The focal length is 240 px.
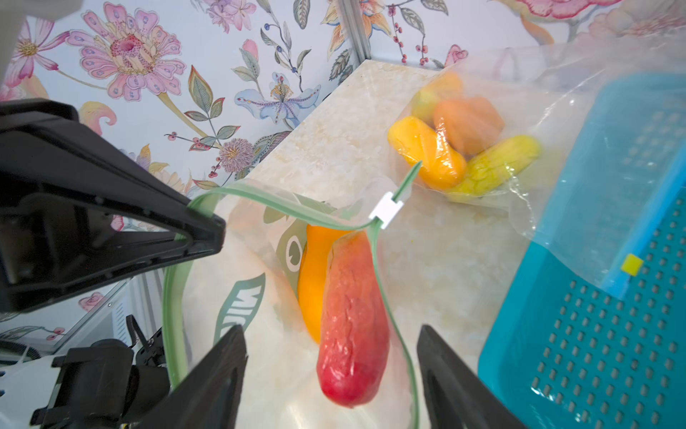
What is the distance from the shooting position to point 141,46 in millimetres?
421

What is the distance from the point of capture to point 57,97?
38.6 cm

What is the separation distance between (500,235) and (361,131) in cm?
32.4

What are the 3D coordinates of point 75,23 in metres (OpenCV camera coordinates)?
(-0.397, -0.259, 0.365)

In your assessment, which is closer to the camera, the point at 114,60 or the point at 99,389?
the point at 99,389

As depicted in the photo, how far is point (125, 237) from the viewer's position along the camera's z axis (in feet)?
0.386

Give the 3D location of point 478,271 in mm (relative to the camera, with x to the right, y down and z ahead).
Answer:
(183, 79, 306)

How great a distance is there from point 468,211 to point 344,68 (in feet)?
1.761

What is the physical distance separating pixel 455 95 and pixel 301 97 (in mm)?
440

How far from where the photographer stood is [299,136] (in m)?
0.600

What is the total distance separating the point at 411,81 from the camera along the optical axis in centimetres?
54.3

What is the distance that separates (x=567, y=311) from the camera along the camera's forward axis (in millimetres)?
250

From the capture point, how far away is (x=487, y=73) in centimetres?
48.0

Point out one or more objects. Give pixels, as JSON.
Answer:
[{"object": "white slider", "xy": [386, 214]}, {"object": "red-orange mango", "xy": [349, 315]}, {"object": "orange mango", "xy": [315, 267]}]

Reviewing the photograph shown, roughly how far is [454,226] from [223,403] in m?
0.345

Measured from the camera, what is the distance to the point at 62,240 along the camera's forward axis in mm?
93

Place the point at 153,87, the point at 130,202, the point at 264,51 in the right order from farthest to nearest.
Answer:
the point at 264,51 → the point at 153,87 → the point at 130,202

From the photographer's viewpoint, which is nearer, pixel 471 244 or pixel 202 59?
pixel 471 244
